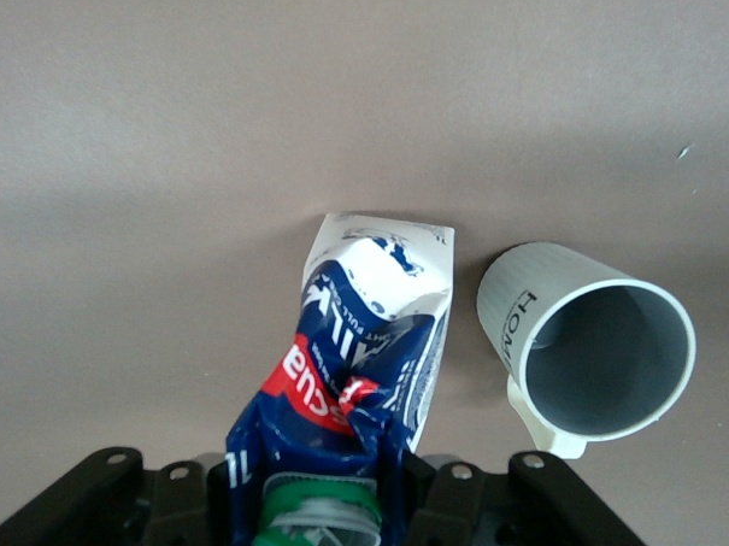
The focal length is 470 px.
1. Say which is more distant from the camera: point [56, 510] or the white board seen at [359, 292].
not visible
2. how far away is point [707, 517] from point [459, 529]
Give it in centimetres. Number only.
38.4
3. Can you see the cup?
yep
